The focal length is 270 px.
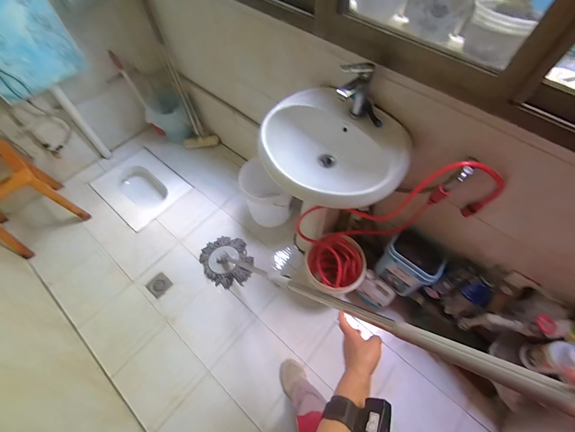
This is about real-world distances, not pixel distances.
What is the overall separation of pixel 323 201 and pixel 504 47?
559 mm

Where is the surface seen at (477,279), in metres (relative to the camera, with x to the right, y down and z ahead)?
(0.681, 0.228, 0.963)

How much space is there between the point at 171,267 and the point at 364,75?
1202mm

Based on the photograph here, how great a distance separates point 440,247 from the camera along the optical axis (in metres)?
1.035

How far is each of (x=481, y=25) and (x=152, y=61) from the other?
1.505 meters

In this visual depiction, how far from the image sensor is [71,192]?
60.67 inches

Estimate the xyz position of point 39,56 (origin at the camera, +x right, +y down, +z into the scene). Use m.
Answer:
(-1.070, -0.687, 1.161)

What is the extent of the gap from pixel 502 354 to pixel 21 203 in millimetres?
2268

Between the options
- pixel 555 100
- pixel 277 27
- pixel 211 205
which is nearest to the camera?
pixel 555 100

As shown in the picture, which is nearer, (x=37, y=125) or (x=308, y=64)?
(x=308, y=64)

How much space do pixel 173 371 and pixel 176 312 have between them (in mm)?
242

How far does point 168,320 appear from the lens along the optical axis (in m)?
1.252

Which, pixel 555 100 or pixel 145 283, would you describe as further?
pixel 145 283

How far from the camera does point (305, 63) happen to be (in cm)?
97.6

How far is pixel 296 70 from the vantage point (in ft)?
3.383

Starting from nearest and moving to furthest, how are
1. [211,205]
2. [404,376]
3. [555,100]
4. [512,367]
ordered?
[512,367] < [555,100] < [404,376] < [211,205]

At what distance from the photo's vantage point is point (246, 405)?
1076mm

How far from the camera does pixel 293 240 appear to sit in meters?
1.437

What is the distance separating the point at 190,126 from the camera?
168.0 cm

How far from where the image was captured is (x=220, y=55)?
4.092ft

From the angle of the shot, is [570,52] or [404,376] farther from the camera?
[404,376]

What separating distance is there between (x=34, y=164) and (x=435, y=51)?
1.845 meters

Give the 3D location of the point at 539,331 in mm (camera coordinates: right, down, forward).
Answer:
(776, 355, 828)
